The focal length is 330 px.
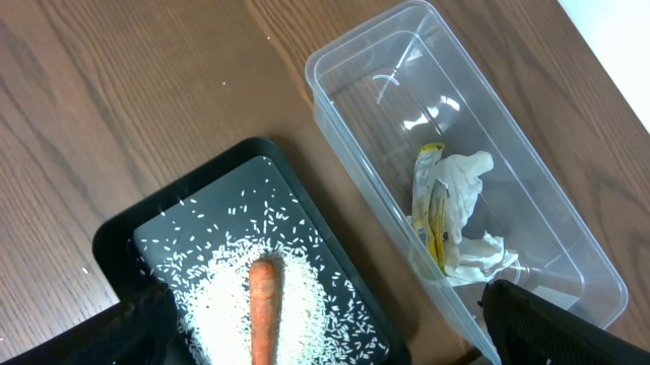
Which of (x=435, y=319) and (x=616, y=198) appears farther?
(x=616, y=198)

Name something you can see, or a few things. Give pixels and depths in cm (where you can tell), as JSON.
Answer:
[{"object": "snack wrapper", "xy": [432, 219], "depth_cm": 29.8}, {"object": "carrot", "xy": [263, 314], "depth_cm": 31.3}, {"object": "clear tub", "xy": [386, 142]}, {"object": "black tray", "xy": [133, 238], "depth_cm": 32.5}, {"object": "crumpled tissue", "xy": [462, 203], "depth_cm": 31.5}]

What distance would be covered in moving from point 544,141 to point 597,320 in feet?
0.681

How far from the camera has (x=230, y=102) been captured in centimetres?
35.6

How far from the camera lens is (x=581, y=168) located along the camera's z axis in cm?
39.6

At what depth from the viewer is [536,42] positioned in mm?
413

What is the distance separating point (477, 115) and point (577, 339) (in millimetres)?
283

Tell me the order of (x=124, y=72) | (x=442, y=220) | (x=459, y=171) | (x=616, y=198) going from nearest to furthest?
(x=442, y=220), (x=459, y=171), (x=124, y=72), (x=616, y=198)

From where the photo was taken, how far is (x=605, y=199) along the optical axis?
1.295 feet

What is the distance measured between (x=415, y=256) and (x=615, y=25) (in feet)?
1.226

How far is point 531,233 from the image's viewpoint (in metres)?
0.333

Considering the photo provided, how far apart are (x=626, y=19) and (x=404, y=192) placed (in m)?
0.322

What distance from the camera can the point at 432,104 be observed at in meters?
0.361

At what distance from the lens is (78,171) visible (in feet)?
1.078

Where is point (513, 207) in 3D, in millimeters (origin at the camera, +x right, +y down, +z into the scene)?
(191, 25, 335)

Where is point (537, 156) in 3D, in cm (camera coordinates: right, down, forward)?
(18.2, -2.3, 28.3)

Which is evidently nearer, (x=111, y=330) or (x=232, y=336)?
(x=111, y=330)

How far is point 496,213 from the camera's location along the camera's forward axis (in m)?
0.362
